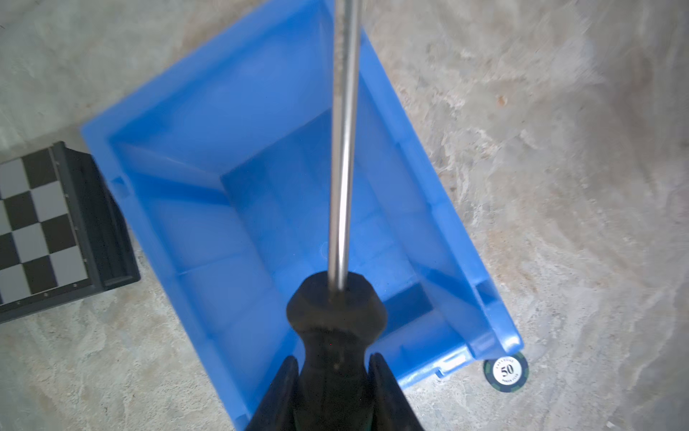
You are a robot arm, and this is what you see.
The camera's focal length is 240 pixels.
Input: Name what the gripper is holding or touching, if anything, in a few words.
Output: A black-handled tool with a metal shaft
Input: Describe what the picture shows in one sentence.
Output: A gripper holds a tool with a black handle and a metal shaft above an open blue bin on a mottled grey surface, with a checkered box to the left and a round dark chip marked 50 to the lower right.
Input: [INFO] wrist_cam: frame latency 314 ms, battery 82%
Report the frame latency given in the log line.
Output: 314 ms
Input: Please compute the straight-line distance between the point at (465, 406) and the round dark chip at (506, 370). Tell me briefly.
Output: approx 5.0cm
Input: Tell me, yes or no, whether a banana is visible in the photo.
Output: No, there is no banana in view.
